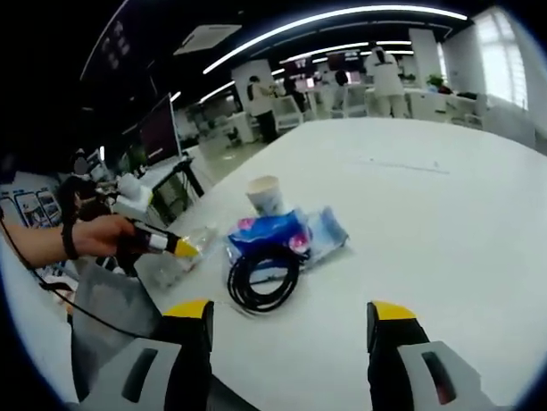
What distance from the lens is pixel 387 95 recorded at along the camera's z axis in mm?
1909

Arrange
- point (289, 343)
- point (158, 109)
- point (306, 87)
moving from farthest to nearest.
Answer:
1. point (306, 87)
2. point (158, 109)
3. point (289, 343)

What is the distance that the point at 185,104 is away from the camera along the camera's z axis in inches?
171.14

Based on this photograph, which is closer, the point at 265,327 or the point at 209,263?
the point at 265,327

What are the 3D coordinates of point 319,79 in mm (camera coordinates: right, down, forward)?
(829, -2386, 2923)

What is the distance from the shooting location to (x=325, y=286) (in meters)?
0.24

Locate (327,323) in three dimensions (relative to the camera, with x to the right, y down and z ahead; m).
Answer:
(0.066, 0.146, 0.194)

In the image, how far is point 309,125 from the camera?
3.395 ft

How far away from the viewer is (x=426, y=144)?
488 mm

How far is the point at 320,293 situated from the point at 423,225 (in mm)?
218

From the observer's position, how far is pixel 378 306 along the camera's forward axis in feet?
0.27

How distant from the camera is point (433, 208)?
0.890 ft

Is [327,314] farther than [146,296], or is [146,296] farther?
[146,296]

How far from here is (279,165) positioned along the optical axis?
0.64 meters

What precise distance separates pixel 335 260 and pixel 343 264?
0.02m

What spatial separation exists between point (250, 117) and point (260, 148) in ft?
2.86

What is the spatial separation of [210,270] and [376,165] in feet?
1.59

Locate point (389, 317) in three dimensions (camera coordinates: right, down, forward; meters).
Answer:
(0.057, 0.056, 0.069)

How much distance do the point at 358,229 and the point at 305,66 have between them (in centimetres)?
368.9

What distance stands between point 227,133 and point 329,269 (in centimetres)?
456.6

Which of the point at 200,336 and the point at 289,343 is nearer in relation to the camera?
the point at 200,336

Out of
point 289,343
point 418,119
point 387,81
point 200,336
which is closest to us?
point 200,336

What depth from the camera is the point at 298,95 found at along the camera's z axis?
2.58m
